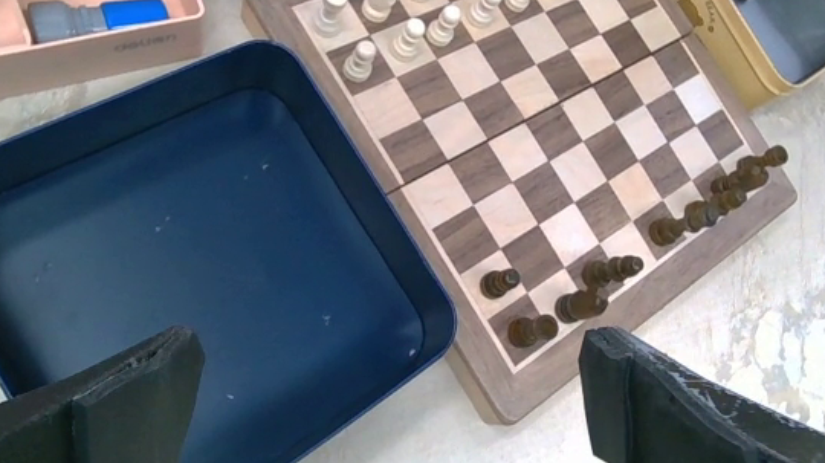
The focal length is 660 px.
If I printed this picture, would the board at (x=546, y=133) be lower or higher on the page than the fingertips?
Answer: higher
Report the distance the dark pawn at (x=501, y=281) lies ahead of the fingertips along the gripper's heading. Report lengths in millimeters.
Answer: 134
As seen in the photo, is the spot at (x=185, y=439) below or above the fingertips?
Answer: below
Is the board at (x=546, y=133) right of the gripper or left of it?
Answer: right
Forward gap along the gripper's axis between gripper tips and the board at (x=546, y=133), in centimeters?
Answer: 23.9
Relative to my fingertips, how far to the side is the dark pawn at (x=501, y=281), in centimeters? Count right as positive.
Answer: 4.4
